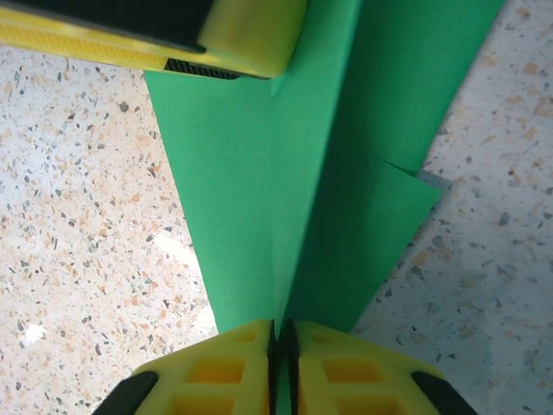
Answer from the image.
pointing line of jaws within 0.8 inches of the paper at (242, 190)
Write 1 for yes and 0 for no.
0
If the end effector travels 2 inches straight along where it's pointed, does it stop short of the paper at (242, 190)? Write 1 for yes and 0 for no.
0
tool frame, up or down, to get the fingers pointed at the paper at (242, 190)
up
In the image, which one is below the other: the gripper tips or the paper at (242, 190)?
the gripper tips
